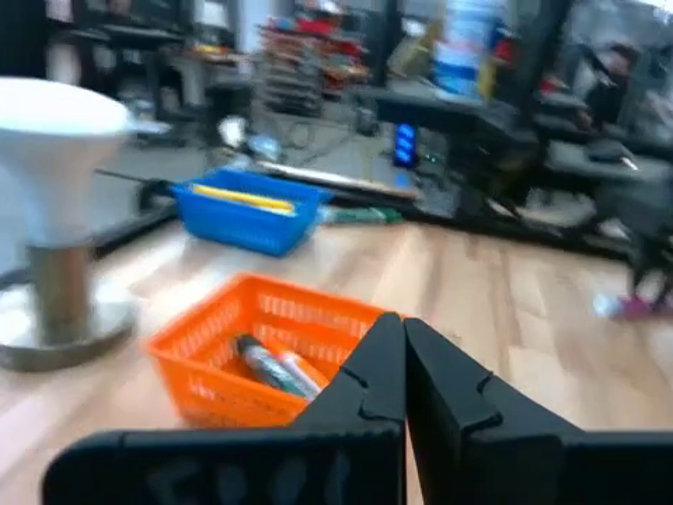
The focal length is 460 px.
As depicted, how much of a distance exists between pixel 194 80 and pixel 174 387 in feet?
13.96

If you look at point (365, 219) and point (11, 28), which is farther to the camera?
point (11, 28)

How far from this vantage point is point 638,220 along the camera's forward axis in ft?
1.46

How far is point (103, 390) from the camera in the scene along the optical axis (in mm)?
302

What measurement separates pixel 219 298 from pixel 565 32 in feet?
1.70

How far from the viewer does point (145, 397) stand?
298mm

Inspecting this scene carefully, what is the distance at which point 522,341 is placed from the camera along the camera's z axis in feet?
1.31

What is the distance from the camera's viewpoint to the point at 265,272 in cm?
47.7

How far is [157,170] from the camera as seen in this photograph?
345.7 cm

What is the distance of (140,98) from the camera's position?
3.99 meters

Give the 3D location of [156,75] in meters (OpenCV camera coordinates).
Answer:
(-1.502, -1.485, 3.896)

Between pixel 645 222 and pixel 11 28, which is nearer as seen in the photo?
pixel 645 222

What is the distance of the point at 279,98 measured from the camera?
476.6cm

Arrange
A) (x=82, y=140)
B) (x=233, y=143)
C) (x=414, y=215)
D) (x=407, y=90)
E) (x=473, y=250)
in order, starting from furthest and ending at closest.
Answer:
(x=233, y=143) → (x=407, y=90) → (x=414, y=215) → (x=473, y=250) → (x=82, y=140)

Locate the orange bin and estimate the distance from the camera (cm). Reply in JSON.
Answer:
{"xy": [264, 344], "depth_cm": 33.6}

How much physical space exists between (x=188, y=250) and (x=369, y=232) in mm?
234

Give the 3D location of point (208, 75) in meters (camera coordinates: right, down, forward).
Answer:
(-1.137, -1.580, 4.125)

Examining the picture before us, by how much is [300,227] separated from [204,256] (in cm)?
11.0
